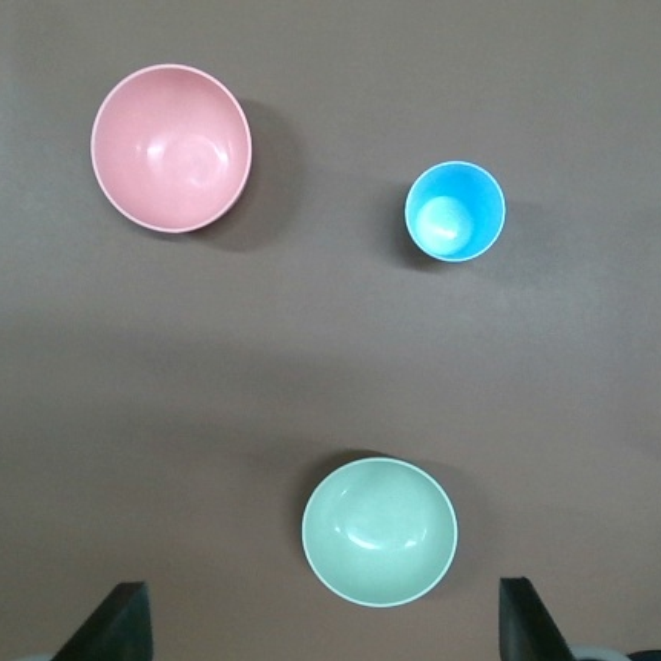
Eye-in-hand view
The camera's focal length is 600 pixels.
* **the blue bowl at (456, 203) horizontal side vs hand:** right
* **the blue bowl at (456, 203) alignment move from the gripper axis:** right by 9.5 centimetres / up by 16.5 centimetres
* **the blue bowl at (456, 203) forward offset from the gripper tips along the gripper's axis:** 38.5 centimetres
